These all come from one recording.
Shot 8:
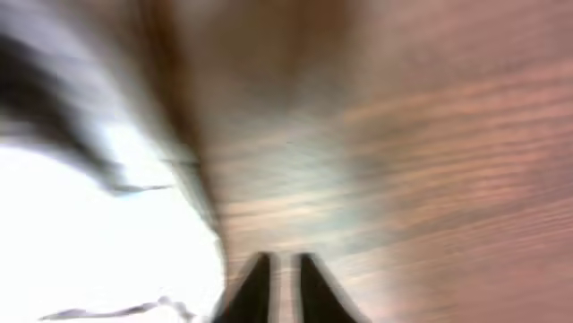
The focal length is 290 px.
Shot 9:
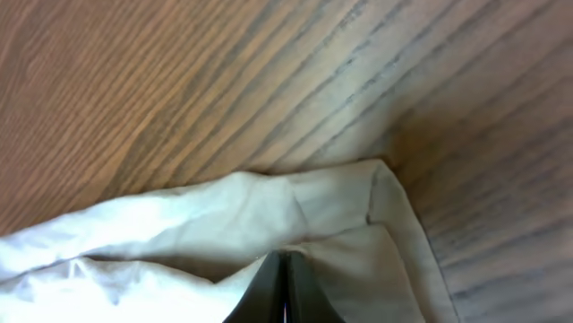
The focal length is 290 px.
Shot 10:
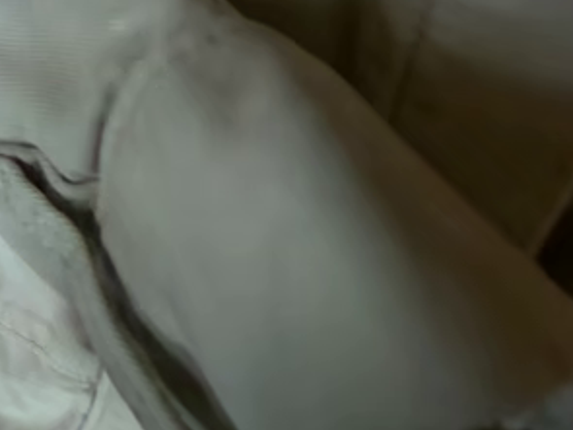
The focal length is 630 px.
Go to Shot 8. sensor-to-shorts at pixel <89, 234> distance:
16.4 cm
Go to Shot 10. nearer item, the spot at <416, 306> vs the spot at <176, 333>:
The spot at <416, 306>
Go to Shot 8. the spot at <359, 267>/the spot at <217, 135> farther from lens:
The spot at <359, 267>
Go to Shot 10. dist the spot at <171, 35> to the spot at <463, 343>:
5.6 cm
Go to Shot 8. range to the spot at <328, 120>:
12.7 cm
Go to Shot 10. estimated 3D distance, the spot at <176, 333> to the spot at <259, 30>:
4.8 cm
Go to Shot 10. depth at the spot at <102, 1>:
9.2 cm
